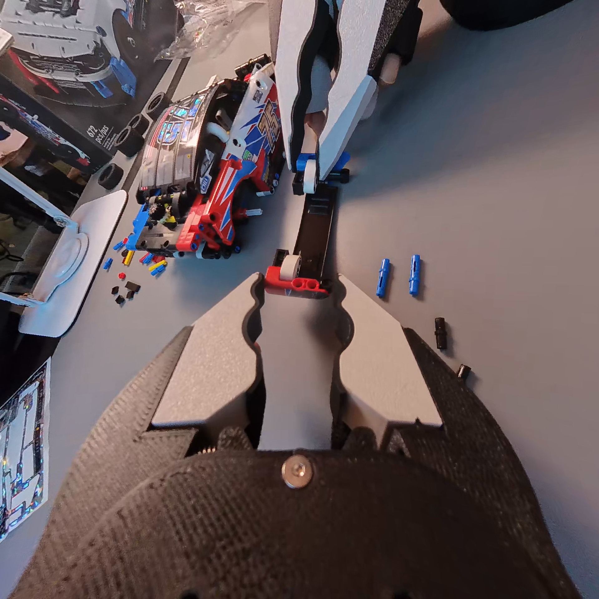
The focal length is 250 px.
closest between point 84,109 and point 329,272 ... point 329,272
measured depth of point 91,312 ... 12.0 inches
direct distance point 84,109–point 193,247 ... 17.8 inches
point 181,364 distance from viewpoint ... 3.1 inches
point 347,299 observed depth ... 4.3 inches
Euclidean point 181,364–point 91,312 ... 12.3 inches
